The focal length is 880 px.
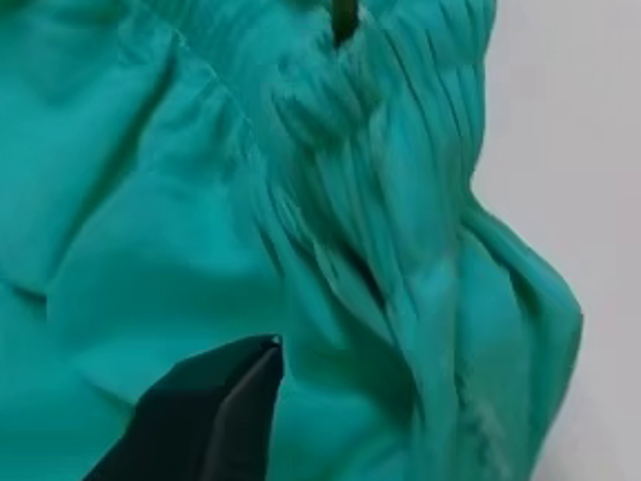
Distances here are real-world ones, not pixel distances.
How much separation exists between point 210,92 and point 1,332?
0.167ft

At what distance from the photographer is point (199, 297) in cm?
12.8

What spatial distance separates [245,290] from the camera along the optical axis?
4.94 inches

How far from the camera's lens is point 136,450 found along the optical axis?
0.075 metres

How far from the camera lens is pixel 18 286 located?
14.2 centimetres

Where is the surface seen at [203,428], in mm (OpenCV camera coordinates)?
(-10, 16, 76)

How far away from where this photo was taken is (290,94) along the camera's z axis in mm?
111

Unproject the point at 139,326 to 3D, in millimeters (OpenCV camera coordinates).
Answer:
(-27, 13, 132)

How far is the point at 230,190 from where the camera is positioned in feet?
0.429

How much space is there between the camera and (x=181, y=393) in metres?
0.083

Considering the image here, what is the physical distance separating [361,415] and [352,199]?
0.028 metres

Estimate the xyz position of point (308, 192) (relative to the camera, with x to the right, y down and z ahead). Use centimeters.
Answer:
(-0.1, -0.6, 11.3)

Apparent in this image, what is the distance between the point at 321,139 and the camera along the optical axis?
0.359 feet

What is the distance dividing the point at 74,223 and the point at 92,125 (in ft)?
0.052

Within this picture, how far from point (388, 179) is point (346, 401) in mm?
30

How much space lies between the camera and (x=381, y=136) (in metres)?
0.106
